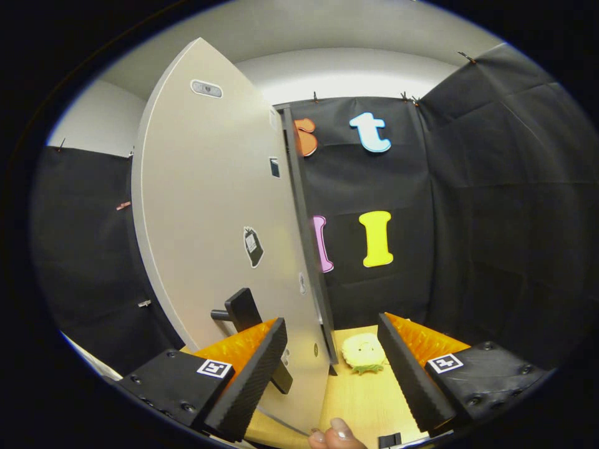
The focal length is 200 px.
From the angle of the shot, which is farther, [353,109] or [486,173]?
[353,109]

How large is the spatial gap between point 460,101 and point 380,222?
2.501 feet

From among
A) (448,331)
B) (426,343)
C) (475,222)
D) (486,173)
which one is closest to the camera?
(426,343)

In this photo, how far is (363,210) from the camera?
35.10 inches

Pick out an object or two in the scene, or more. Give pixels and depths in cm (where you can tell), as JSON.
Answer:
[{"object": "small yellow shoe", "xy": [364, 353], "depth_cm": 50.5}, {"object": "shoe cabinet door", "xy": [218, 218]}, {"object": "dark handle", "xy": [243, 310]}]

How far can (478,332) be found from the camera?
0.50 meters

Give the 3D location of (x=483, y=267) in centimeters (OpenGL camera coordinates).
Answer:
(70.6, -18.7, -53.9)

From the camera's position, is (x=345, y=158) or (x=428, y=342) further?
(x=345, y=158)

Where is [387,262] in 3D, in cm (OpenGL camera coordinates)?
(41.7, -21.0, -89.2)

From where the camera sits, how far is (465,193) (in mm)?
614

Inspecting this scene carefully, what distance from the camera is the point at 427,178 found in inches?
32.28

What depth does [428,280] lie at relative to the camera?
0.86 metres

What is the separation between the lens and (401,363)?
0.07 meters

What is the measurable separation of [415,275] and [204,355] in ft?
3.38

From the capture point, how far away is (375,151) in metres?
0.85

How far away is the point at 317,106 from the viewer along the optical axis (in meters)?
0.89

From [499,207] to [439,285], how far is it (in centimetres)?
55.4

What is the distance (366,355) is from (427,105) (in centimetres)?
125.4
